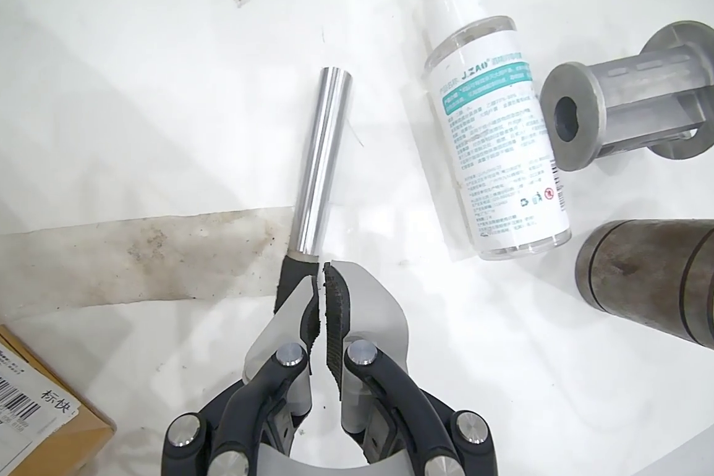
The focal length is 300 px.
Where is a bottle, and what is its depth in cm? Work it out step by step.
Location: (478, 80)
Edges: (436, 116), (533, 87)
Size in pixels = sqrt((533 - 436)**2 + (116 - 87)**2) = 101 px
Physical size ~ 4.0 cm
Depth = focal length * physical size / size in pixels = 300 * 4.0 / 101 = 11.9 cm
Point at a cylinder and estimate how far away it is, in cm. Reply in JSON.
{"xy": [596, 112], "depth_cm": 10.6}
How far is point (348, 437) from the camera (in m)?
0.18
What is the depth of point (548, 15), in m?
0.14
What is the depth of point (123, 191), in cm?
16.1
